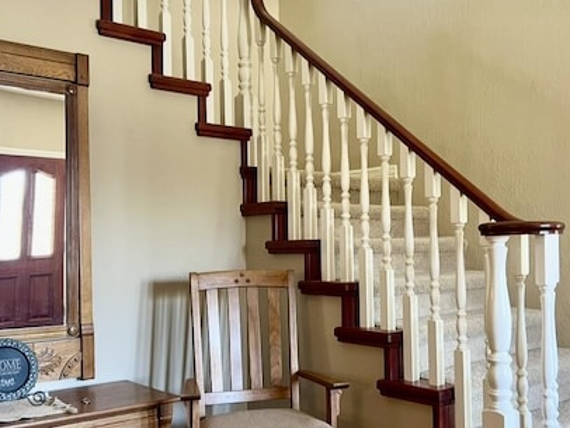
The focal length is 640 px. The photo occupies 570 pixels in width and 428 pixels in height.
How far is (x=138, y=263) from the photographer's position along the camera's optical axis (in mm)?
2949

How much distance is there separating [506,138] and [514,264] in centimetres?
153

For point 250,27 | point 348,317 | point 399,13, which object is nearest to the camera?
point 348,317

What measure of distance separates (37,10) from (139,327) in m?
1.43

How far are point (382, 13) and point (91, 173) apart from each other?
87.8 inches

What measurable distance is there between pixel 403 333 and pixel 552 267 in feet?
2.45

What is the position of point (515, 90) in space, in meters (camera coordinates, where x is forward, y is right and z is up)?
(3.30, 1.20, 0.64)

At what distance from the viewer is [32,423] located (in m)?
2.15

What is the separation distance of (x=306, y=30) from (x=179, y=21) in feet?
3.81

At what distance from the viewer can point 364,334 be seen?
2593 mm

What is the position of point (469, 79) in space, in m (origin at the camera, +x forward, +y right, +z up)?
(3.53, 1.02, 0.74)

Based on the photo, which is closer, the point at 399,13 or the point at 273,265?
the point at 273,265

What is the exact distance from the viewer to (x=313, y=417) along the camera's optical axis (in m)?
2.65

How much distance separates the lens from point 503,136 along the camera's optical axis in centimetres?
335

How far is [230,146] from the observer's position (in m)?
3.29

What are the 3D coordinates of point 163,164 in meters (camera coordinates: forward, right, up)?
(3.05, -0.57, 0.23)

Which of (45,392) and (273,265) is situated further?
(273,265)

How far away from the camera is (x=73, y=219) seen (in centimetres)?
269

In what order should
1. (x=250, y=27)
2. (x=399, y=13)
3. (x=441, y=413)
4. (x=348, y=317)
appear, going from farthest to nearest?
(x=399, y=13) → (x=250, y=27) → (x=348, y=317) → (x=441, y=413)

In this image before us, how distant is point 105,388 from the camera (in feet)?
8.79

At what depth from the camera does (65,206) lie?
8.81ft

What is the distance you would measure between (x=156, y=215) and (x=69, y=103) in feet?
2.05

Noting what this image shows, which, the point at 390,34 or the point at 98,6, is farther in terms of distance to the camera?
the point at 390,34
